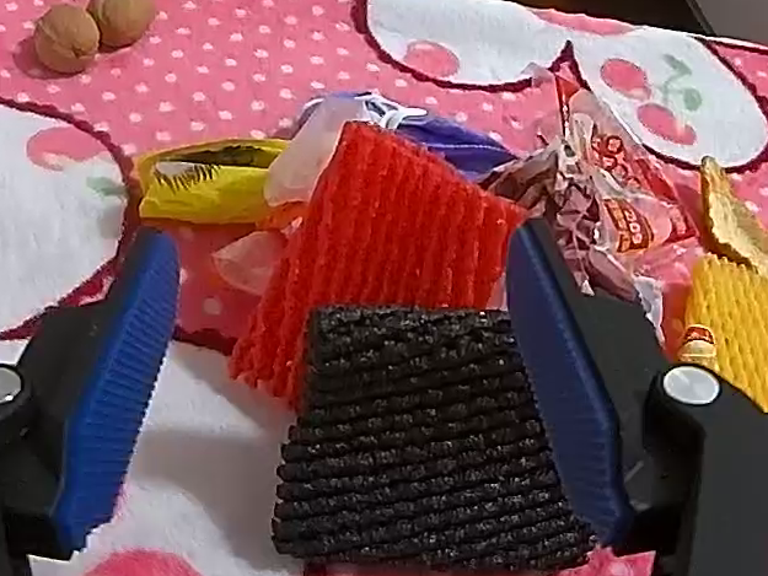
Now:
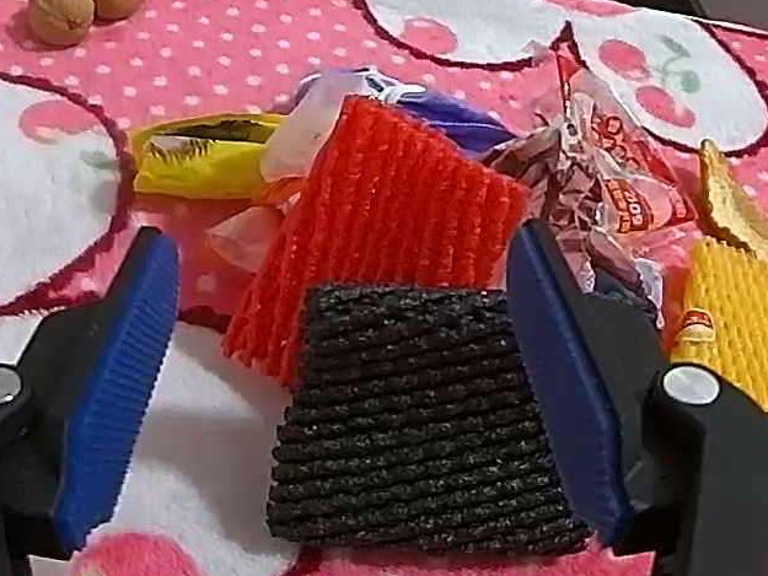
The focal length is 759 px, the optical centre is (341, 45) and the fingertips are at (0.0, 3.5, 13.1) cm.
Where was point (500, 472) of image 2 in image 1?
[502, 488]
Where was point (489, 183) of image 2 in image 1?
[487, 206]
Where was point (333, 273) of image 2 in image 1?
[336, 295]
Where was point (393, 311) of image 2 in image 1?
[394, 332]
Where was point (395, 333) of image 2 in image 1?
[396, 354]
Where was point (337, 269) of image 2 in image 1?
[340, 292]
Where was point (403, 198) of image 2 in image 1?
[404, 222]
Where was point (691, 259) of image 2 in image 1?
[692, 276]
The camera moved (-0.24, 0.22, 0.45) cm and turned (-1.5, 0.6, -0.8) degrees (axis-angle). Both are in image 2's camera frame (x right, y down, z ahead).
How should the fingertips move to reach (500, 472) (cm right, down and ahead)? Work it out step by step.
Same point in image 1: (502, 488)
Lens distortion: too large to triangulate
Depth ~ 17.6 cm
Right of the camera ~ 4.2 cm
Down from the camera ~ 11.4 cm
Offset = (right, down, depth) - fingertips = (4.2, 11.4, 17.6) - (0.0, 3.5, 13.1) = (4.2, 7.9, 4.5) cm
Would closing now pinch that exact spot? no
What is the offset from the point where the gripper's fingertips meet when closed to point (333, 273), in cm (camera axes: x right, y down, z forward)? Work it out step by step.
Same point in image 1: (336, 295)
Lens distortion: small
With the camera's turn undone = (336, 295) rotated by (1.5, -0.6, 0.8) degrees = (325, 273)
Parallax in x = 325 - 333 = -8 px, too small to triangulate
Depth ~ 20.9 cm
Right of the camera ~ -0.2 cm
Down from the camera ~ 6.5 cm
Offset = (right, down, depth) - fingertips = (-0.2, 6.5, 20.9) - (0.0, 3.5, 13.1) = (-0.2, 3.0, 7.8) cm
Would closing now pinch that exact spot? no
